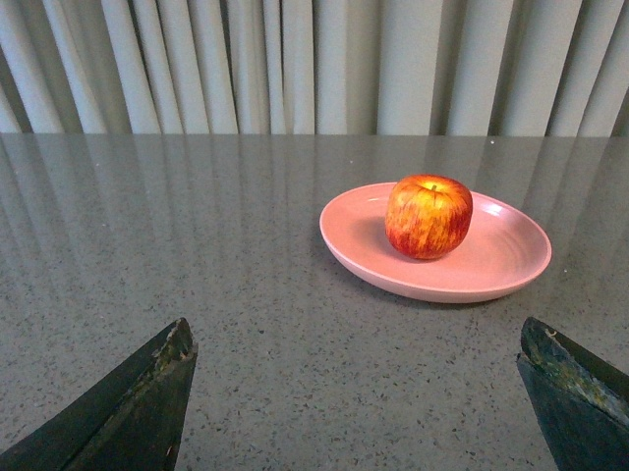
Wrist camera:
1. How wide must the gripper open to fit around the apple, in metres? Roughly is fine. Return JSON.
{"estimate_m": 0.07}
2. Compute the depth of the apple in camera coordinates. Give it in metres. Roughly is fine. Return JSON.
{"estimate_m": 0.30}
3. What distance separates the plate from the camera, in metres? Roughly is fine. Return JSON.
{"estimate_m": 0.35}
